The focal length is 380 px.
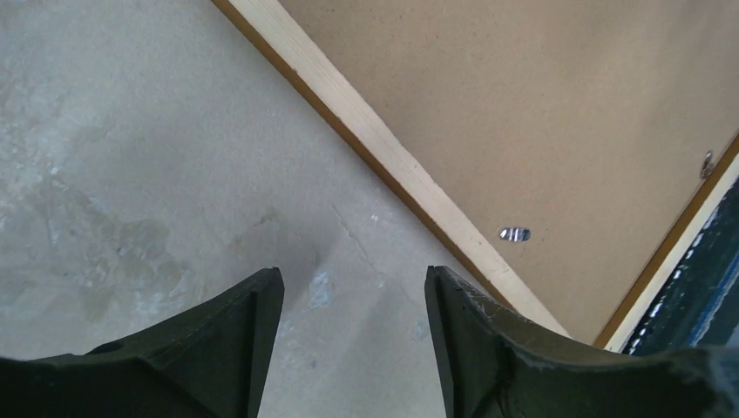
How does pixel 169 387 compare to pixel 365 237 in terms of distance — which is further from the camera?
pixel 365 237

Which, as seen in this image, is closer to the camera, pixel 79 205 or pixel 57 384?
pixel 57 384

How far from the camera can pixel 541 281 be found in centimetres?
23.8

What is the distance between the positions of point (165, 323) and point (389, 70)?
0.143m

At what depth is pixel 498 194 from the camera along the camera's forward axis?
0.704ft

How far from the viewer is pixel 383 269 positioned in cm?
20.3

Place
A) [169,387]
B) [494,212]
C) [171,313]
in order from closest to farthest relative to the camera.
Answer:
[169,387]
[171,313]
[494,212]

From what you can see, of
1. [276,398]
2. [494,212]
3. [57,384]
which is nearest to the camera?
[57,384]

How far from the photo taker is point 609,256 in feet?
0.854

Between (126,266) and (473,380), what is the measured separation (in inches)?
5.73

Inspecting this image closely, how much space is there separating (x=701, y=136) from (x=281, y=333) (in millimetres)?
333

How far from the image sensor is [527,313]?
22.6cm

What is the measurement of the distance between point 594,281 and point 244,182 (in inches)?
9.35

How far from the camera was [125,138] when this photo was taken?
5.90 inches

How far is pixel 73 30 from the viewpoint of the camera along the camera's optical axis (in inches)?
5.45

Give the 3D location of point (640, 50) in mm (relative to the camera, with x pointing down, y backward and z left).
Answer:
(-108, -248, -178)

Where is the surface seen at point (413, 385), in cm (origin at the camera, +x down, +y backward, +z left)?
(10.3, -22.3, -2.3)

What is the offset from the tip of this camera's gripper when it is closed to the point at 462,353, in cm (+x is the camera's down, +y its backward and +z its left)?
(1.5, 4.2, -3.2)

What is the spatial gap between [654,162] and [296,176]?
25.2cm

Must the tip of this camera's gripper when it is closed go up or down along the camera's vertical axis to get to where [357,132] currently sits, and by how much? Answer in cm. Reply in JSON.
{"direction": "up", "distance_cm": 6.1}

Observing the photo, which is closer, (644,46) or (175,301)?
(175,301)

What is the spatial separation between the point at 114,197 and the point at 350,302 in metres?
0.118

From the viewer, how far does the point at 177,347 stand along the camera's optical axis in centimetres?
7.2

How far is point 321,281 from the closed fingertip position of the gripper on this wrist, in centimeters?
4.8

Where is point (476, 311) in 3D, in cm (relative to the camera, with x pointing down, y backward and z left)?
(2.5, -9.6, -2.6)

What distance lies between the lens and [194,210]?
0.537 feet

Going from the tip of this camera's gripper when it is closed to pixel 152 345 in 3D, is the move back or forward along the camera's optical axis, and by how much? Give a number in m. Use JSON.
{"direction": "back", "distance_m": 0.076}
